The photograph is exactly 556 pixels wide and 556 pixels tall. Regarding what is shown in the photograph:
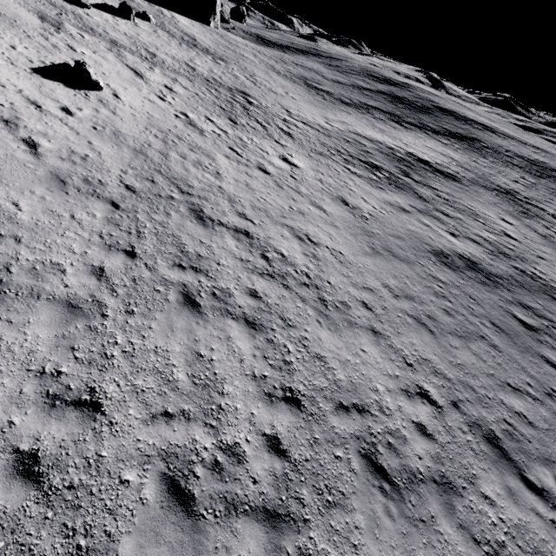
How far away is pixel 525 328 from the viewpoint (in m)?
12.2

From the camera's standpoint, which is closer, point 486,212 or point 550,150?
point 486,212

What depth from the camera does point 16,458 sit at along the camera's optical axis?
430 cm

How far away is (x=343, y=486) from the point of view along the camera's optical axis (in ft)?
18.7

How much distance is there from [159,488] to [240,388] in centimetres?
226

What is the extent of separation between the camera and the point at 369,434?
666 cm

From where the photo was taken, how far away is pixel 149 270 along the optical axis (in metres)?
7.64

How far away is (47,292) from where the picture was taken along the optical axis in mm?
6152

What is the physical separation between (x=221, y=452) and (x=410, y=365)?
6225mm

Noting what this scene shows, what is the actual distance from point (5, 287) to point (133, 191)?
5.05m

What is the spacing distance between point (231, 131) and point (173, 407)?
1705cm

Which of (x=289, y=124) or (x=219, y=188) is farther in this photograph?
(x=289, y=124)

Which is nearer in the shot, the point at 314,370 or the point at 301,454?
the point at 301,454

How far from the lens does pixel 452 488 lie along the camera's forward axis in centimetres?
643

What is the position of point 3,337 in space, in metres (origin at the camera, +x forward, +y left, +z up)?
(5.25, 5.19, -1.12)

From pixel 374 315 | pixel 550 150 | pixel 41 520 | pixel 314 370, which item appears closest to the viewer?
pixel 41 520

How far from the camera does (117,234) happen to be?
8.09m

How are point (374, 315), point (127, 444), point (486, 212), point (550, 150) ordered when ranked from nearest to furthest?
1. point (127, 444)
2. point (374, 315)
3. point (486, 212)
4. point (550, 150)

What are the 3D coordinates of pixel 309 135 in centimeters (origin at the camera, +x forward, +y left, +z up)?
(2386, -272, 1227)

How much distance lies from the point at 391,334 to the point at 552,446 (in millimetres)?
5382

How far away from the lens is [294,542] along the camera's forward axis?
15.9 feet

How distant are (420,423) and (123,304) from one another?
8.17 metres

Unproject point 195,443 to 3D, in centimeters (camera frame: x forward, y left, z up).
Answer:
(530, 158, -316)
